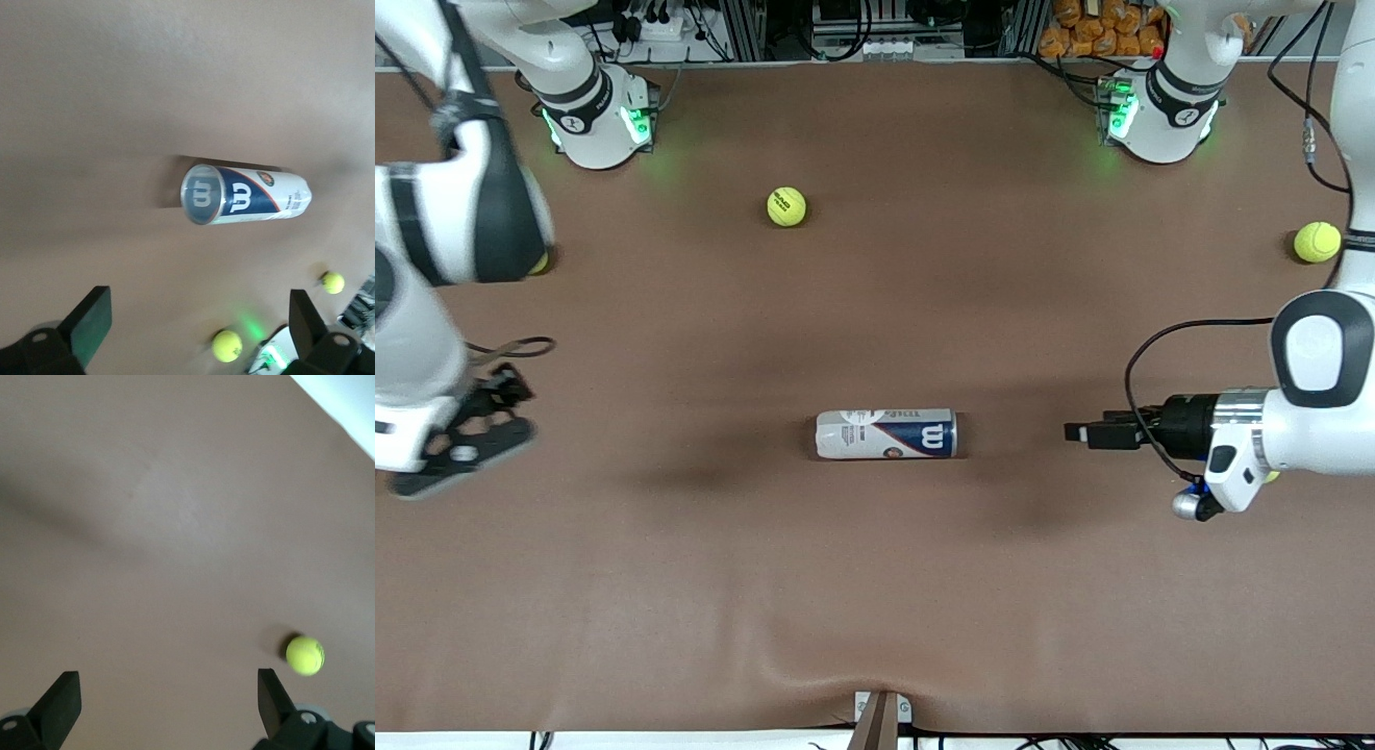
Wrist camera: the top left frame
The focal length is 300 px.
Q1. Give the end-effector-frame move to the can near (244, 194), all three parts.
A1. Approximately 41 mm to the right, 39 mm up and 210 mm forward.

